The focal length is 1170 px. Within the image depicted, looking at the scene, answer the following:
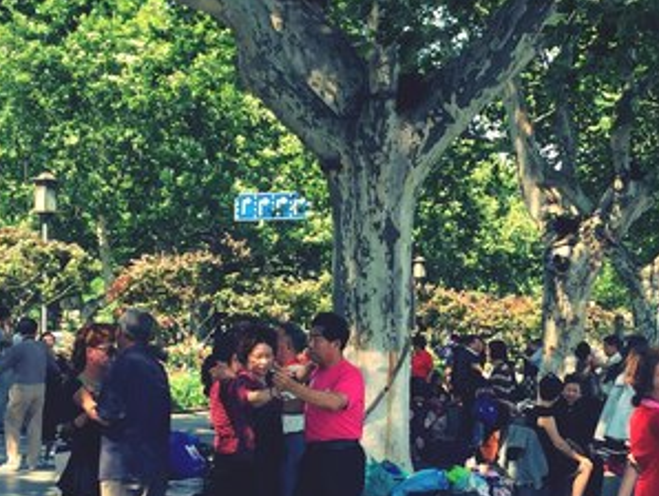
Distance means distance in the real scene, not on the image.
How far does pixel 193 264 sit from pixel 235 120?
280 inches

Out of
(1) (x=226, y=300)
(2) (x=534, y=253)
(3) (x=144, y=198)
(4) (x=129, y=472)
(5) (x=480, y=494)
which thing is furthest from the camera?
(2) (x=534, y=253)

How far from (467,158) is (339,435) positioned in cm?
1714

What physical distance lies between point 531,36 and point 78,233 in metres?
32.1

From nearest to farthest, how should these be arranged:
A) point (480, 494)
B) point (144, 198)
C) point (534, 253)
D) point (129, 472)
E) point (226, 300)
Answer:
point (129, 472) → point (480, 494) → point (226, 300) → point (144, 198) → point (534, 253)

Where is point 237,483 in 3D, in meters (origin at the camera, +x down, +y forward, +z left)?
(1.55, 7.72, 0.60)

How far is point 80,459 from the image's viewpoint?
782cm

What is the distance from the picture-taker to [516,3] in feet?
32.3

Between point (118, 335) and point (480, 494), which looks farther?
point (480, 494)

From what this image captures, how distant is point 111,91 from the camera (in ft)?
116

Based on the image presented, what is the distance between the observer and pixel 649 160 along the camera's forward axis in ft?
87.5

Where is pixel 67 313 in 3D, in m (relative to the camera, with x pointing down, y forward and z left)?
(2.74, 49.61, 10.79)

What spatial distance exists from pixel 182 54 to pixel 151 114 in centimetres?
540

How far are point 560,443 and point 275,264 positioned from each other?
83.5 ft

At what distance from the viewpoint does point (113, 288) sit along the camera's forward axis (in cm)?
2975

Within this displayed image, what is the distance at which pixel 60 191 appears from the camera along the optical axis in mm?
37324

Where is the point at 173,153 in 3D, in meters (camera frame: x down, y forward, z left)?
(-2.80, 35.78, 4.63)

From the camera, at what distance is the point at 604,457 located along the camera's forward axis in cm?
1196

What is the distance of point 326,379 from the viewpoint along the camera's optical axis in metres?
7.29

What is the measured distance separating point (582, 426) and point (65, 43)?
89.0 feet

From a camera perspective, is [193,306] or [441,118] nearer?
[441,118]

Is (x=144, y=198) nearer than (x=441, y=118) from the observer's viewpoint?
No

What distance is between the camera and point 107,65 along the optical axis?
117 ft
